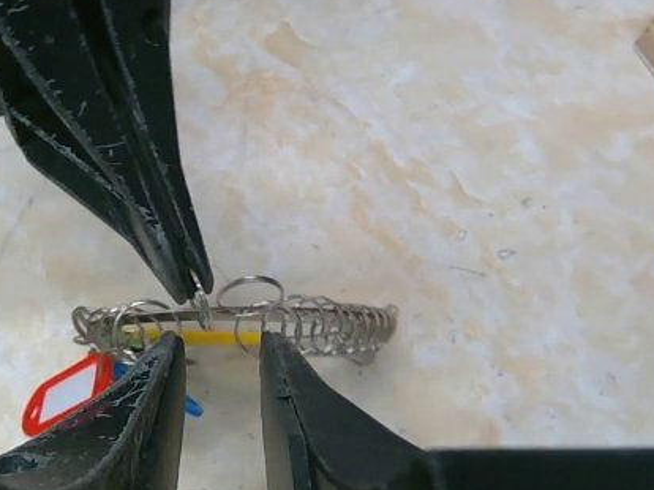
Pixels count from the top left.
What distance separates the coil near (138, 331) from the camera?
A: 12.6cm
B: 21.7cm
B
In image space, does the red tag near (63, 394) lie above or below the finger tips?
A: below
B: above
A
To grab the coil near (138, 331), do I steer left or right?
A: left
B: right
A
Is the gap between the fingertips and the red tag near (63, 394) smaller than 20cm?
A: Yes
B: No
A
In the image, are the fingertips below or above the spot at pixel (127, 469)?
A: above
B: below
A
